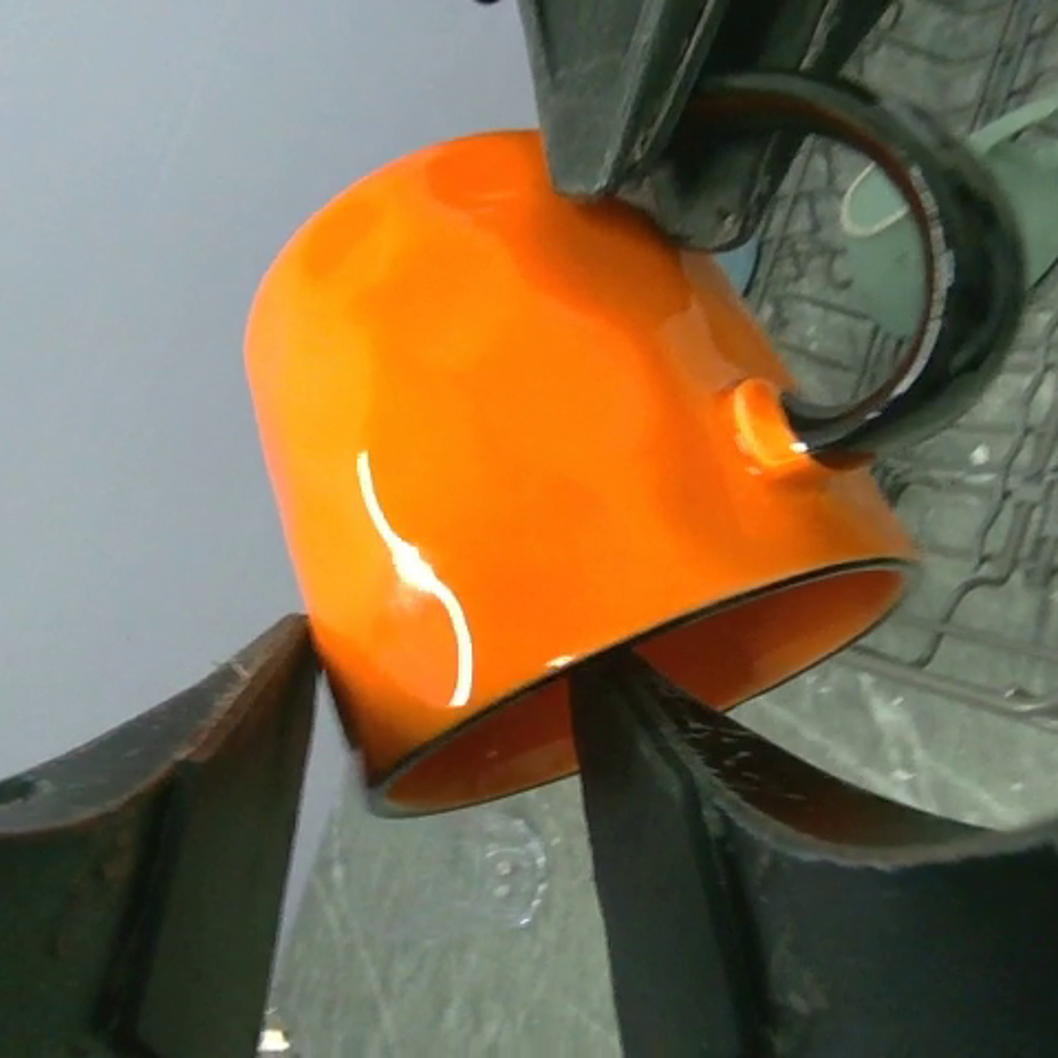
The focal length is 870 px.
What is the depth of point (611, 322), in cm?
11.2
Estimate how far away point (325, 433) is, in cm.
12.6
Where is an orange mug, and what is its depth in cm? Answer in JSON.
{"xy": [545, 452], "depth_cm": 11.0}
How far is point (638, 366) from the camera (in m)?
0.110
